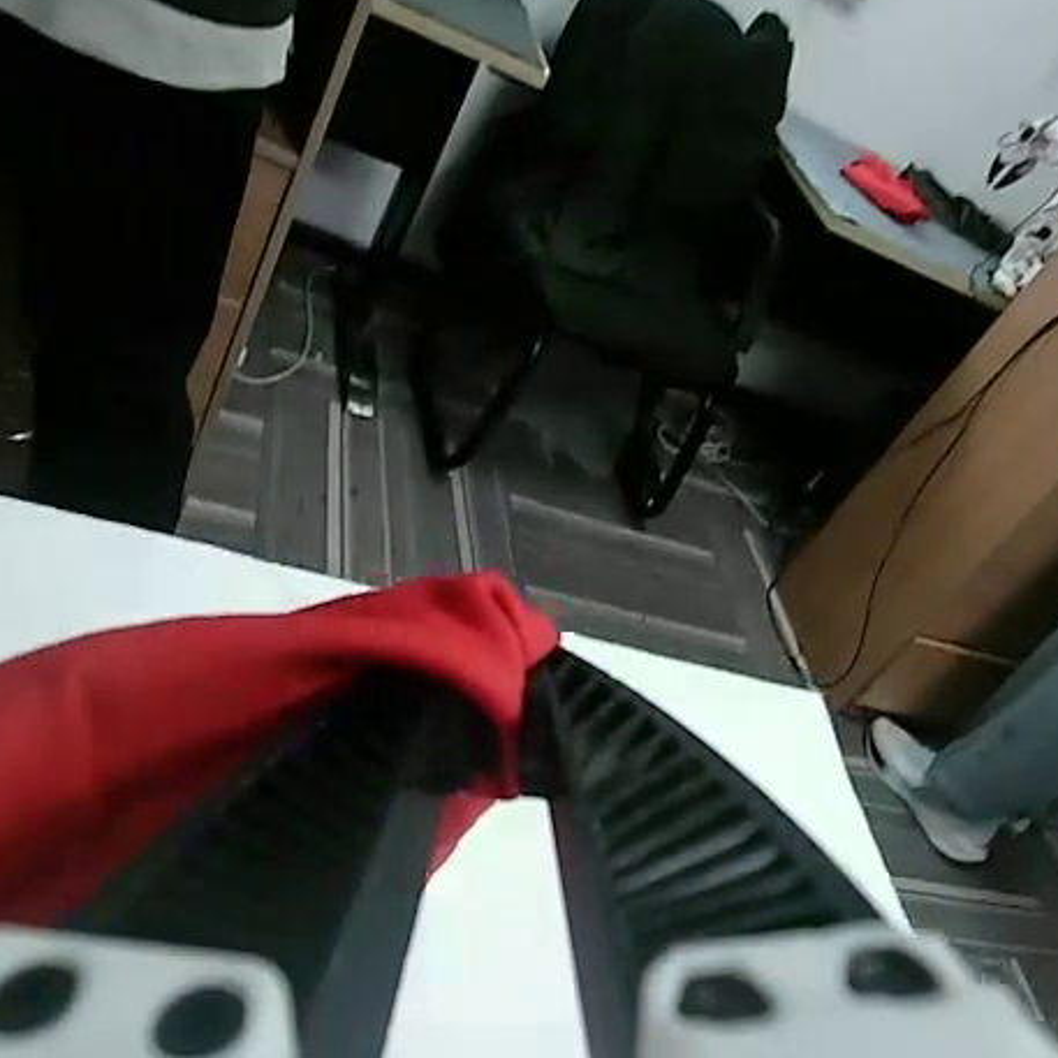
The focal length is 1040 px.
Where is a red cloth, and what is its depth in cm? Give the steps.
Pixel: (890, 190)
Edges: (856, 161), (923, 221)
Size in the image = √((923 - 856)² + (221 - 161)²) = 90 px
True size ≈ 17.6 cm
Depth = focal length · true size / size in the image = 1040 · 17.6 / 90 = 203.4 cm
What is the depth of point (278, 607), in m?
0.547
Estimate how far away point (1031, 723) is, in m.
1.719
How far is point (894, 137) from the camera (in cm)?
224.8
